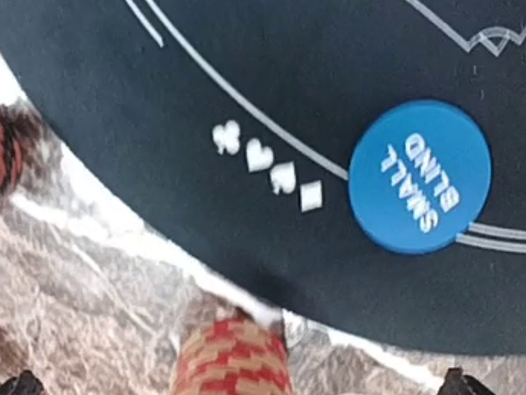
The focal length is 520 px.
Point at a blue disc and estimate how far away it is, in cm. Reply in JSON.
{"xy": [421, 160], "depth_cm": 15.8}
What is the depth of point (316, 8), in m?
0.15
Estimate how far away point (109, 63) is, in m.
0.16
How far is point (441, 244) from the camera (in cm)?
16.3
